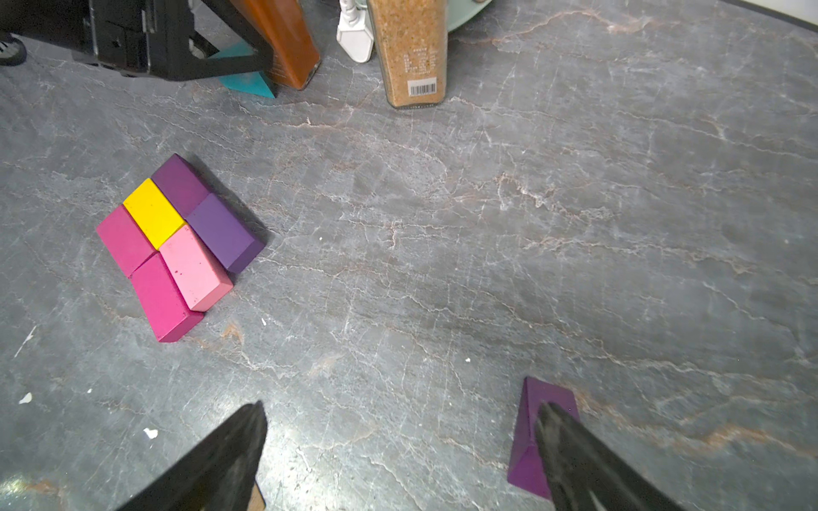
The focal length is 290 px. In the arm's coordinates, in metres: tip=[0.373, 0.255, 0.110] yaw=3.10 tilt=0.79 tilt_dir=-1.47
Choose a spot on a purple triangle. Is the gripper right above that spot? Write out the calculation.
Purple triangle: at (531, 398)
Going straight down, the gripper lands at: (422, 386)
Offset right in the image ≈ 0.065 m
Offset up in the image ≈ -0.004 m
Image right, in the arm's axes = (cos(yaw), sin(yaw)) = (cos(3.10), sin(3.10)) = (-0.999, 0.042)
Image up, in the arm's axes = (-sin(yaw), cos(yaw)) = (-0.042, -0.999)
Move = offset right × image right + offset up × image up = 0.065 × (-0.999, 0.042) + (-0.004) × (-0.042, -0.999) = (-0.065, 0.007) m
Target = tip + move = (0.373, 0.255) + (-0.065, 0.007) = (0.308, 0.262) m
Length of the move = √((-0.065)² + 0.007²) = 0.065 m
Lined up (within 0.02 m)? 0.065 ≥ 0.02, so no
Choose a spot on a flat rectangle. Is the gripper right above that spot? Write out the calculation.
Flat rectangle: at (176, 239)
Going straight down, the gripper lands at: (422, 386)
Offset right in the image ≈ -0.193 m
Offset up in the image ≈ 0.097 m
Image right, in the arm's axes = (cos(yaw), sin(yaw)) = (cos(3.10), sin(3.10)) = (-0.999, 0.042)
Image up, in the arm's axes = (-sin(yaw), cos(yaw)) = (-0.042, -0.999)
Move = offset right × image right + offset up × image up = -0.193 × (-0.999, 0.042) + 0.097 × (-0.042, -0.999) = (0.189, -0.105) m
Target = tip + move = (0.373, 0.255) + (0.189, -0.105) = (0.562, 0.150) m
Length of the move = √(0.189² + (-0.105)²) = 0.216 m
Lined up (within 0.02 m)? 0.216 ≥ 0.02, so no
